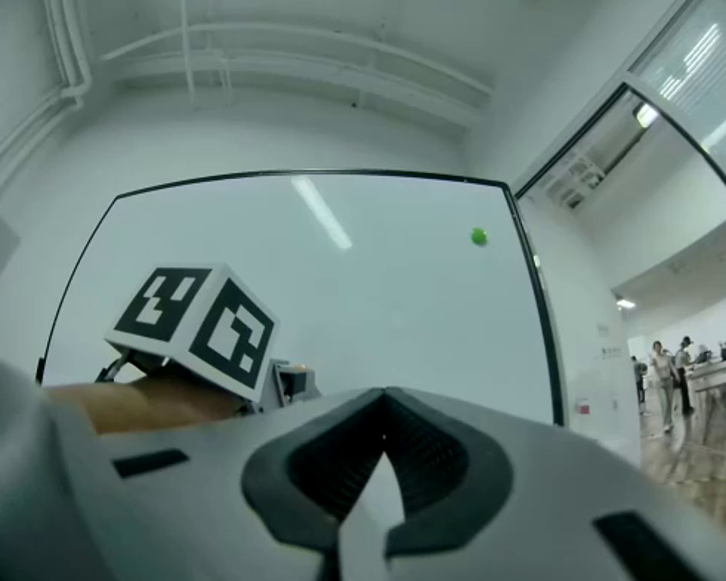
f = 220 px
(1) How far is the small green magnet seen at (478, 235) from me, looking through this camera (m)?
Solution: Relative to the camera, the small green magnet seen at (478, 235) sits at a depth of 0.347 metres.
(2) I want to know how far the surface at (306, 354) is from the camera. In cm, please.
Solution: The z-distance from the camera to the surface at (306, 354) is 29.7 centimetres.
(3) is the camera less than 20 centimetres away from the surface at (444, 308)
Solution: no
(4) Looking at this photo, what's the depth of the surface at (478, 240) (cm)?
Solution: The surface at (478, 240) lies at roughly 34.9 centimetres from the camera.
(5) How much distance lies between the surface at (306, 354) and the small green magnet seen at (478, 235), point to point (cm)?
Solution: The distance of the surface at (306, 354) from the small green magnet seen at (478, 235) is about 33.3 centimetres.
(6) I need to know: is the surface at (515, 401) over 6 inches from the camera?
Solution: yes
